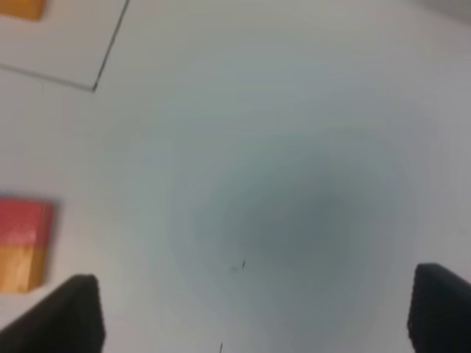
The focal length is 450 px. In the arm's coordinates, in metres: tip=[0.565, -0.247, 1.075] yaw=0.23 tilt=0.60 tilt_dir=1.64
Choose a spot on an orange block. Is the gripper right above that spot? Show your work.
Orange block: at (28, 14)
Spot straight below the gripper: (191, 272)
Gap right in the image ~ -0.162 m
Gap up in the image ~ 0.246 m
Image right, in the arm's axes = (cos(yaw), sin(yaw)) = (cos(0.23), sin(0.23)) = (0.974, 0.228)
Image up, in the arm's axes = (-sin(yaw), cos(yaw)) = (-0.228, 0.974)
Move = gap right * image right + gap up * image up = -0.162 * (0.974, 0.228) + 0.246 * (-0.228, 0.974) = (-0.214, 0.203) m
New position = tip + move = (0.565, -0.247) + (-0.214, 0.203) = (0.351, -0.044) m
Length of the move = sqrt((-0.214)**2 + 0.203**2) = 0.295 m
Lined up (within 0.02 m)? 0.295 >= 0.02, so no
